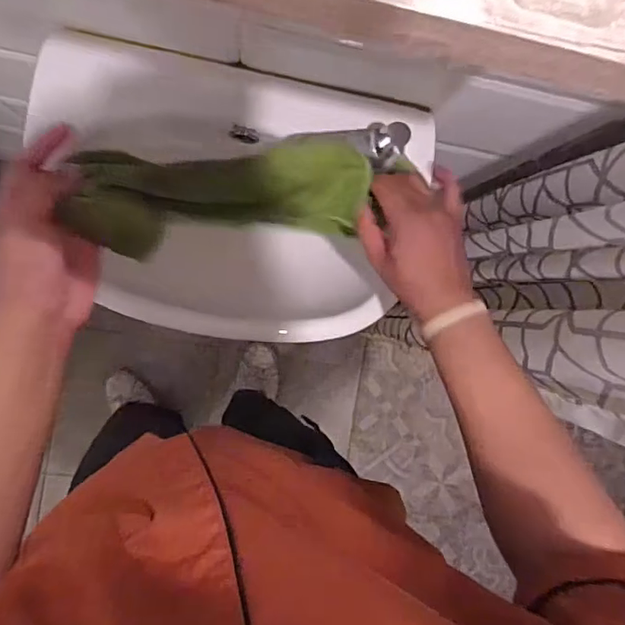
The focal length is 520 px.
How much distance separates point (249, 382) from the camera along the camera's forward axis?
1379 millimetres

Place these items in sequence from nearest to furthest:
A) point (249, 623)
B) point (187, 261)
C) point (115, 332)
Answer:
1. point (249, 623)
2. point (187, 261)
3. point (115, 332)

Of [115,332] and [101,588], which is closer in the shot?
[101,588]

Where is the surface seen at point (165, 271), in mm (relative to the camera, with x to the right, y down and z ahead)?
(-191, -53, 670)

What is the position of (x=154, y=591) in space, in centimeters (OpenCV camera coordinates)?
(-8.5, 15.1, 27.9)

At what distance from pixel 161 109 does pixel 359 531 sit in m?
0.47

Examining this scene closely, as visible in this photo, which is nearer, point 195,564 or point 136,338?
point 195,564

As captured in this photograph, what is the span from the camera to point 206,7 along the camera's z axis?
1.726 ft

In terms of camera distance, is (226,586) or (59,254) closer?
(226,586)

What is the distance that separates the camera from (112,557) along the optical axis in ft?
0.99

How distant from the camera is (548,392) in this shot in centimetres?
57.2

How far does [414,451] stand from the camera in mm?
1506

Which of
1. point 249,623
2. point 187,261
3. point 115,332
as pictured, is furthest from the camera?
point 115,332

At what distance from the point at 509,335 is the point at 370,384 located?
0.92 metres

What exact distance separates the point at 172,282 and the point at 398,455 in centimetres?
104.3

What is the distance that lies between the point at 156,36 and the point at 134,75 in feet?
0.15

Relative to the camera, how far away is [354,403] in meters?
1.50

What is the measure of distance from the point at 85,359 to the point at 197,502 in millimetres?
1126

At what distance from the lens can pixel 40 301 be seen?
0.35 meters

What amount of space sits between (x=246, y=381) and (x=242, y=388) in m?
0.02

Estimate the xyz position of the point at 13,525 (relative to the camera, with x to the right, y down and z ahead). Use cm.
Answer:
(-20.2, 14.4, 34.9)

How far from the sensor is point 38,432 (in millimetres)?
362

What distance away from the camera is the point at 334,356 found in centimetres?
146.4
